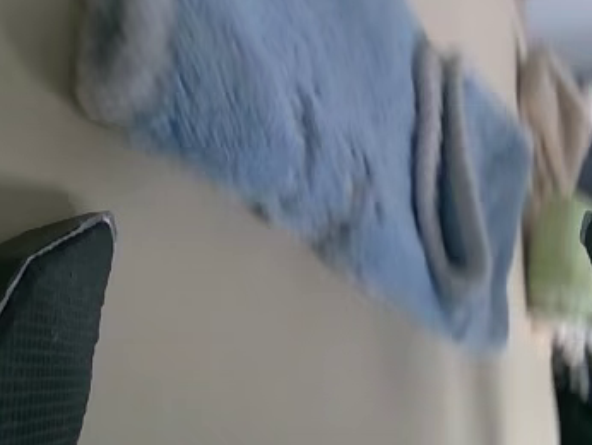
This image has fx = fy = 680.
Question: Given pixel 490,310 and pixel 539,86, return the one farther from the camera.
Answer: pixel 539,86

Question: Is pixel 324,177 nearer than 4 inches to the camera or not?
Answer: No

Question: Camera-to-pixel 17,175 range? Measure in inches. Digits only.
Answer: 3.4

